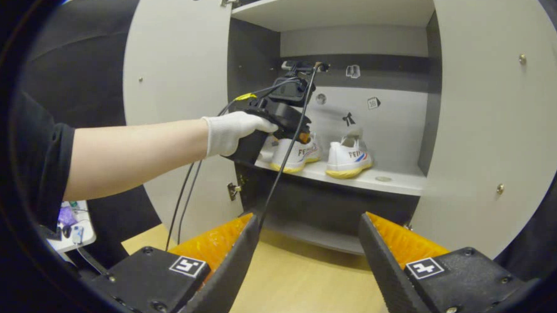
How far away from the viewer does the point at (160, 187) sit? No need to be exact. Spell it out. three hundred fifty-seven millimetres
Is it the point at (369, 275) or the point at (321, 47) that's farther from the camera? the point at (321, 47)
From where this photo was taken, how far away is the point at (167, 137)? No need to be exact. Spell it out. two hundred fifteen millimetres
